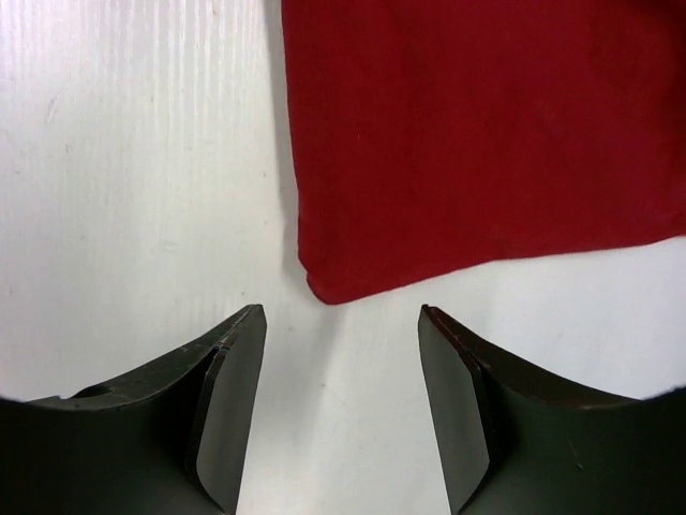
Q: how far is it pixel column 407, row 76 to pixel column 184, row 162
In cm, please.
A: 9.4 cm.
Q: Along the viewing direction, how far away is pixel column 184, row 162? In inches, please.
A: 6.2 in.
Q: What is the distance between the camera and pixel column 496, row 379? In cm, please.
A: 7.9 cm.
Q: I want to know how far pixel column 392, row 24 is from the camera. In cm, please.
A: 16.1 cm.
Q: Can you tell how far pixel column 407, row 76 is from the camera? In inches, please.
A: 6.7 in.
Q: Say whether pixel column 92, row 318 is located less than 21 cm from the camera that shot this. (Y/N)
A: Y.
